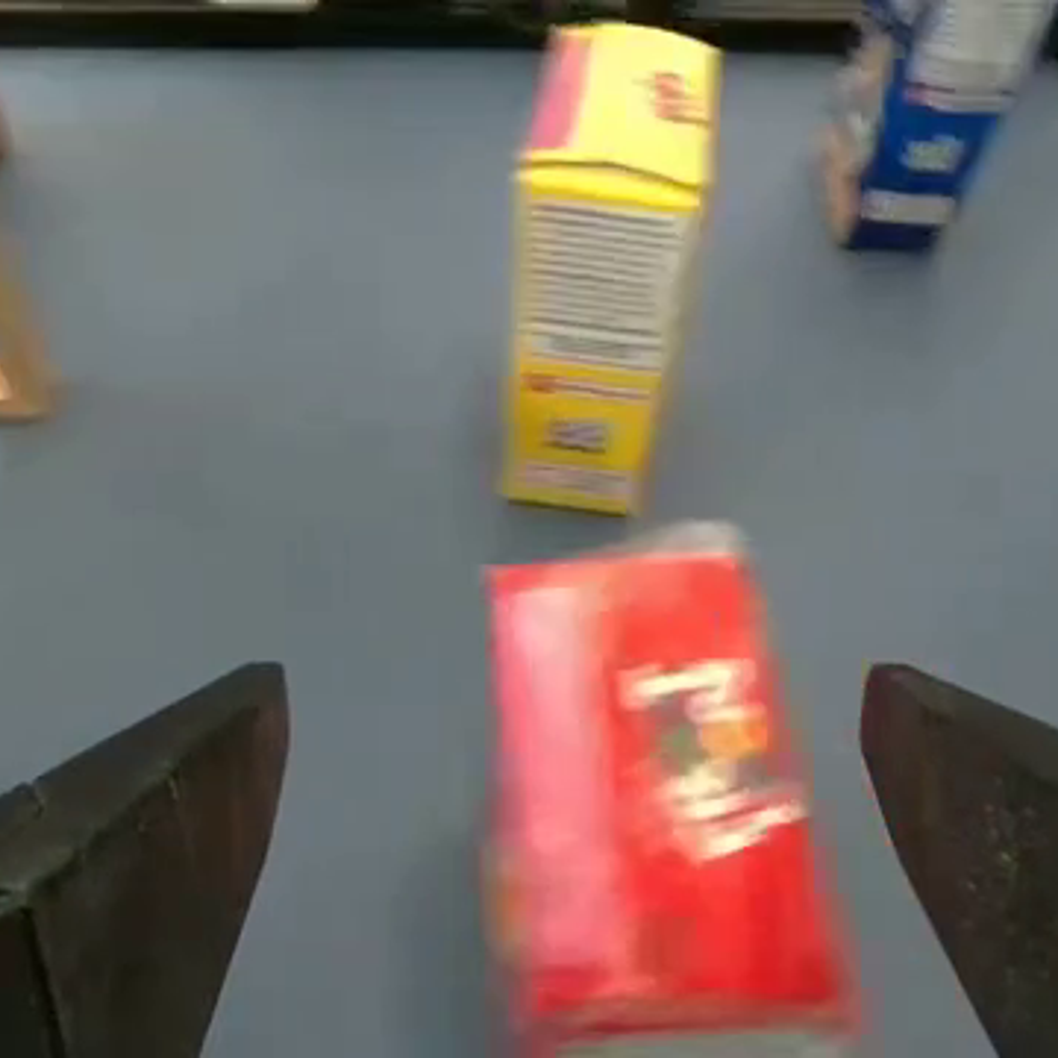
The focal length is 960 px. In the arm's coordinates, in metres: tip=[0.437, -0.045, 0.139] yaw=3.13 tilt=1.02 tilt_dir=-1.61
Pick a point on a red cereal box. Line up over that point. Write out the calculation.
Red cereal box: at (665, 900)
Where the gripper would land: (563, 786)
Offset right in the image ≈ 0.013 m
Offset up in the image ≈ -0.015 m
Image right, in the arm's axes = (cos(yaw), sin(yaw)) = (cos(3.13), sin(3.13)) = (-1.000, 0.012)
Image up, in the arm's axes = (-sin(yaw), cos(yaw)) = (-0.012, -1.000)
Move = offset right × image right + offset up × image up = 0.013 × (-1.000, 0.012) + (-0.015) × (-0.012, -1.000) = (-0.013, 0.015) m
New position = tip + move = (0.437, -0.045) + (-0.013, 0.015) = (0.424, -0.030) m
Distance to move = √((-0.013)² + 0.015²) = 0.01985 m
Lined up already (within 0.02 m)? 0.01985 < 0.02, so yes
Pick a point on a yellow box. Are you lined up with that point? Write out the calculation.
Yellow box: at (618, 148)
Where the gripper would land: (563, 786)
Offset right in the image ≈ 0.019 m
Offset up in the image ≈ 0.151 m
Image right, in the arm's axes = (cos(yaw), sin(yaw)) = (cos(3.13), sin(3.13)) = (-1.000, 0.012)
Image up, in the arm's axes = (-sin(yaw), cos(yaw)) = (-0.012, -1.000)
Move = offset right × image right + offset up × image up = 0.019 × (-1.000, 0.012) + 0.151 × (-0.012, -1.000) = (-0.021, -0.151) m
New position = tip + move = (0.437, -0.045) + (-0.021, -0.151) = (0.416, -0.196) m
Distance to move = √((-0.021)² + (-0.151)²) = 0.152 m
Lined up (within 0.02 m)? 0.152 ≥ 0.02, so no
